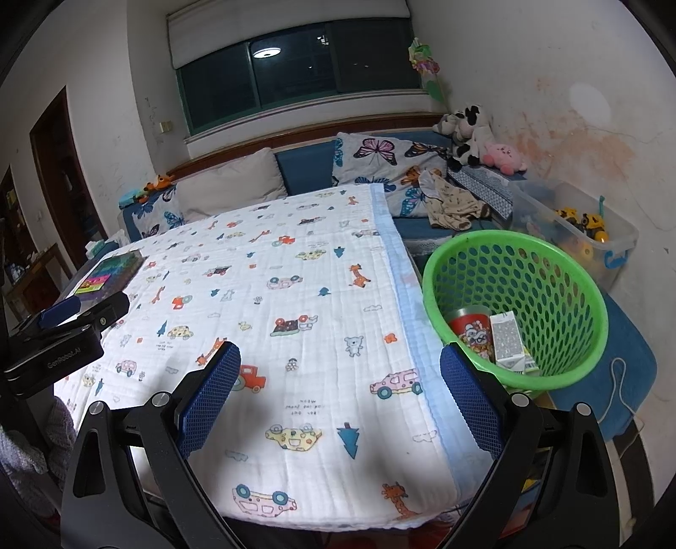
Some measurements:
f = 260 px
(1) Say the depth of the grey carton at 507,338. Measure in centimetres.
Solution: About 29.3 centimetres.
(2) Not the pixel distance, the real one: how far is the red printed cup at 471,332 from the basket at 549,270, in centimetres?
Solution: About 17.2 centimetres.
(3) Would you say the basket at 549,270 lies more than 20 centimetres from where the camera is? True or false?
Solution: True.
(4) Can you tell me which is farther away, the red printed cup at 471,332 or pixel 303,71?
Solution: Pixel 303,71.
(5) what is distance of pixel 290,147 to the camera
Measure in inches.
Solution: About 56.8 inches.
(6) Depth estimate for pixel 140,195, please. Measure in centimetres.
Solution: About 132.4 centimetres.
